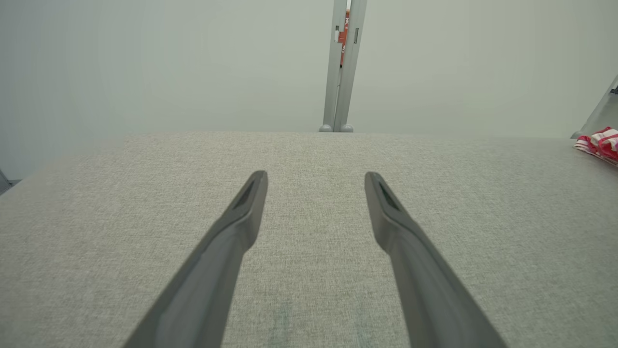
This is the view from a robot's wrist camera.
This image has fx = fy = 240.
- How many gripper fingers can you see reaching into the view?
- There are two gripper fingers.
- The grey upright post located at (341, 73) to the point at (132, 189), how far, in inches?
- 21.8 inches
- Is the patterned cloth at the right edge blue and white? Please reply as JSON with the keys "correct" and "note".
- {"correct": false, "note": "The cloth at the right edge is red and white, not blue and white."}
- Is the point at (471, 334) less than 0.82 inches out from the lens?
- no
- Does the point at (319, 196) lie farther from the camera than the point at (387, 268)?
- yes
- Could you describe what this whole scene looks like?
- Two dark grey gripper fingers reach out over a wide, speckled grey surface that is mostly bare. Behind it is a plain pale wall with a metal frame standing near the middle, and a bit of patterned cloth shows at the right edge.
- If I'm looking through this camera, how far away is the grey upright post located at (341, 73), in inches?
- 24.9 inches
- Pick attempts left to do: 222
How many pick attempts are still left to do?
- 222 pick attempts
